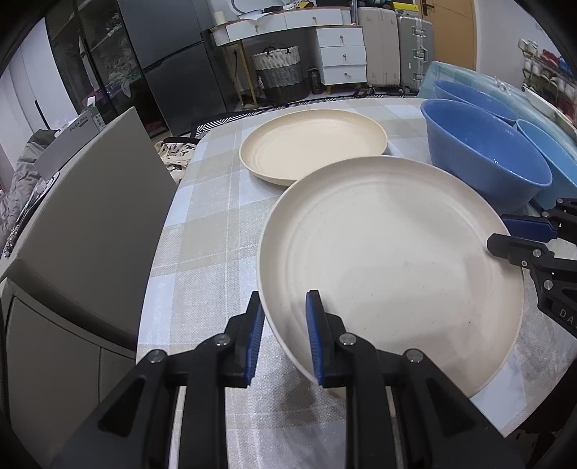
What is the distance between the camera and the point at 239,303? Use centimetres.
17.5 cm
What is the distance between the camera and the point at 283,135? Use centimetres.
32.9 cm
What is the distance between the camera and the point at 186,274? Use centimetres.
20.3 cm
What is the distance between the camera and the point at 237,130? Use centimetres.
39.2 cm
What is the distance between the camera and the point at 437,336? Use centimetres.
10.8 cm
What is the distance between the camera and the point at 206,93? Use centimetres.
124.5 cm
